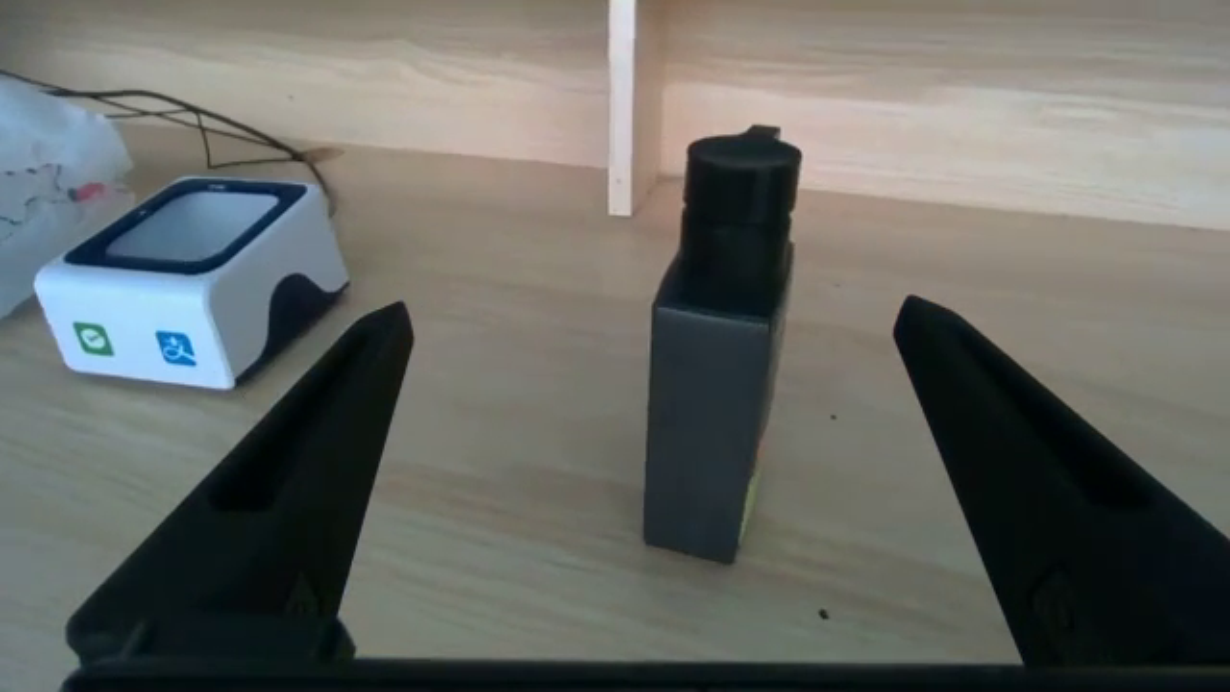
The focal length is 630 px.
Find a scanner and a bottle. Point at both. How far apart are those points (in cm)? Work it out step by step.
Scanner: at (183, 302), depth ≈ 29.2 cm
Bottle: at (723, 427), depth ≈ 20.0 cm
Offset across the image ≈ 24.1 cm
Depth offset = 29.2 - 20.0 = 9.2 cm
Total distance = √(offset across the image² + depth offset²) = √(24.1² + 9.2²) = 25.8 cm
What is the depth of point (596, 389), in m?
0.337
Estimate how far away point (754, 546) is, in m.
0.258
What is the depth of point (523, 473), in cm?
29.8
